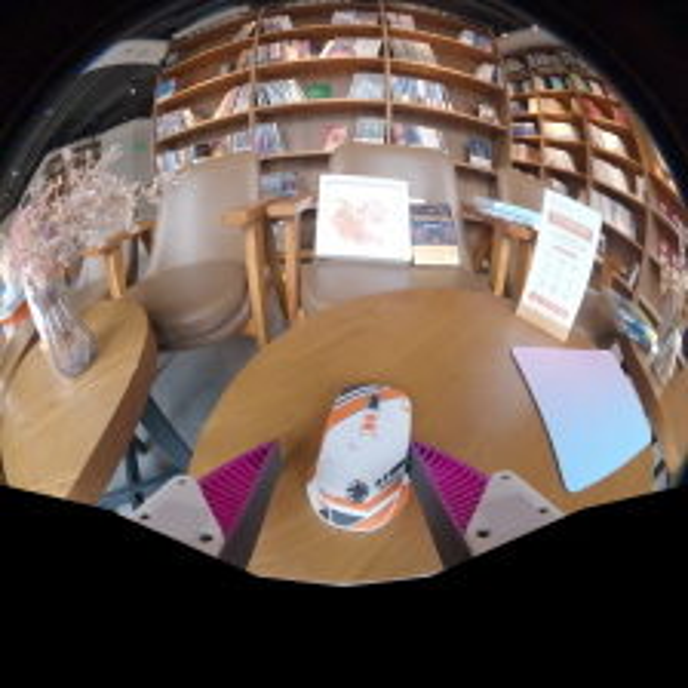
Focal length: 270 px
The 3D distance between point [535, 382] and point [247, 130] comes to 1.965 meters.
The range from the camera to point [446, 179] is 0.751 meters.
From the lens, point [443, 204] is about 0.770 meters away.
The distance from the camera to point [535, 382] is 0.248 meters.
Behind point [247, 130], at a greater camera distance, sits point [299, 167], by 0.346 meters.
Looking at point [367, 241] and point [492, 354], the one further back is point [367, 241].
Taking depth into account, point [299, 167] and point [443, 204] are 1.319 meters apart.
